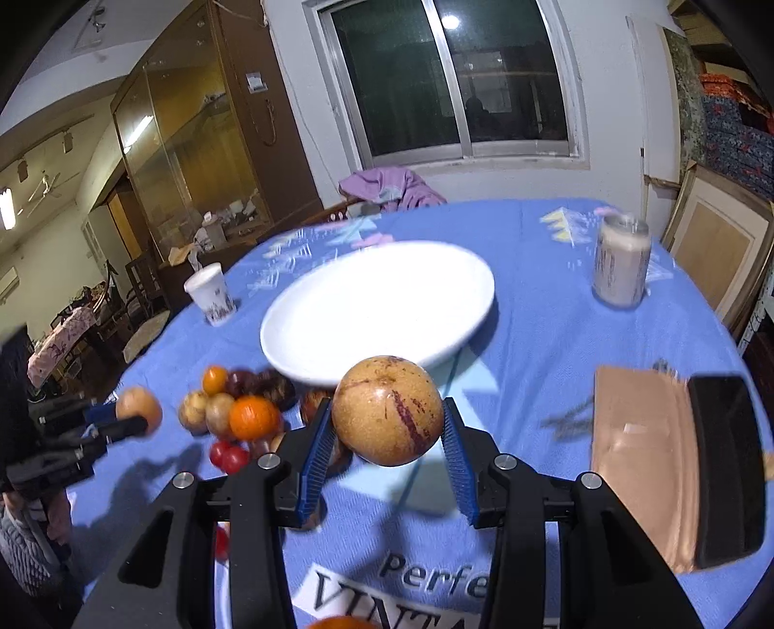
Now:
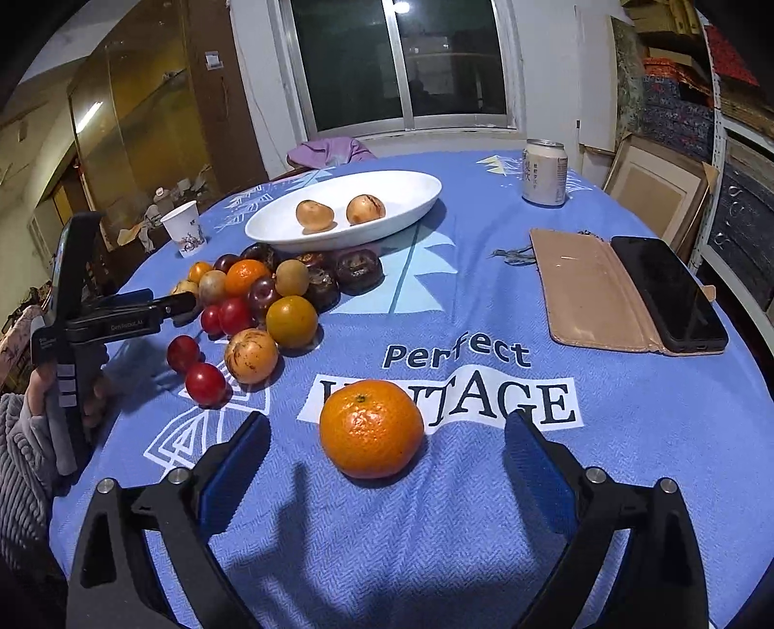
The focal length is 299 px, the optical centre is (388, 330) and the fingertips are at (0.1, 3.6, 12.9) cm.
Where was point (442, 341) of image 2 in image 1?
[446, 559]
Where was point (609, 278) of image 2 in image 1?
[672, 464]
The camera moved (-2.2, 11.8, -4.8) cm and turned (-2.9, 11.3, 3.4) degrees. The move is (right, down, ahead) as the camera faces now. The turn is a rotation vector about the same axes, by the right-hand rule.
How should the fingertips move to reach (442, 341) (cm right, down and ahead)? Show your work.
Match in image 1: (446, 559)
Lens distortion: too large to triangulate
Estimated depth ≈ 19.2 cm
Right of the camera = (x - centre x) · depth / focal length = (442 - 388) · 19.2 / 299 = 3.5 cm
Down from the camera = (y - centre y) · depth / focal length = (341 - 330) · 19.2 / 299 = 0.7 cm
From the fingertips = (right, down, depth) - fingertips = (3.5, 0.7, 19.2) - (0.1, 3.6, 12.9) = (3.4, -2.9, 6.3) cm
Between the fingers? no
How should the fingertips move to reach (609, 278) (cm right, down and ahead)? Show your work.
Match in image 1: (672, 464)
Lens distortion: too large to triangulate
Estimated depth ≈ 20.7 cm
Right of the camera ≈ 19.4 cm
Down from the camera ≈ -4.5 cm
From the fingertips = (right, down, depth) - fingertips = (19.4, -4.5, 20.7) - (0.1, 3.6, 12.9) = (19.3, -8.1, 7.8) cm
Between the fingers? no
